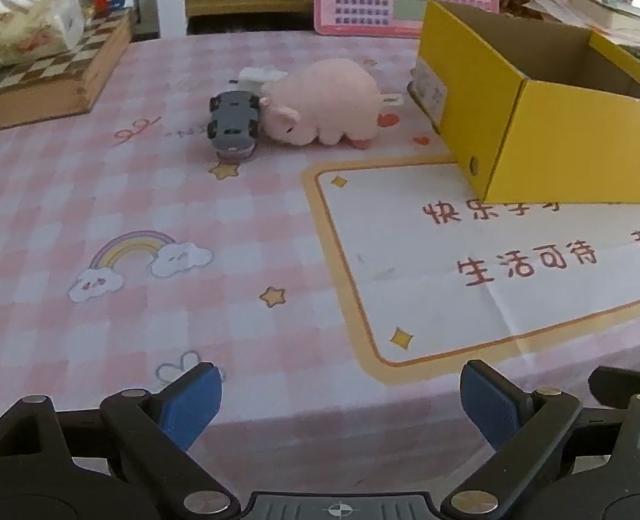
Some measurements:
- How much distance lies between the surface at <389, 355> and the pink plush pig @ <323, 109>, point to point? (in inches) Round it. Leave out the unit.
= 9
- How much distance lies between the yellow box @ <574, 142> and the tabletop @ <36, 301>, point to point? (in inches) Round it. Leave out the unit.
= 17
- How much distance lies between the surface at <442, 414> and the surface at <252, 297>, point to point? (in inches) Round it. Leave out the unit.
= 5
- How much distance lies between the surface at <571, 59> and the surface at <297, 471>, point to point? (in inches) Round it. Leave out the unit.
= 22
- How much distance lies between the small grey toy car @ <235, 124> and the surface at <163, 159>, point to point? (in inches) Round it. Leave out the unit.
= 3
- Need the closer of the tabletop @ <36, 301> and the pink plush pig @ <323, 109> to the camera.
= tabletop
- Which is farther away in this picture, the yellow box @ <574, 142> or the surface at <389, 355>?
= yellow box @ <574, 142>
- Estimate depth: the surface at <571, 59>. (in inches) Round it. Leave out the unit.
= 19
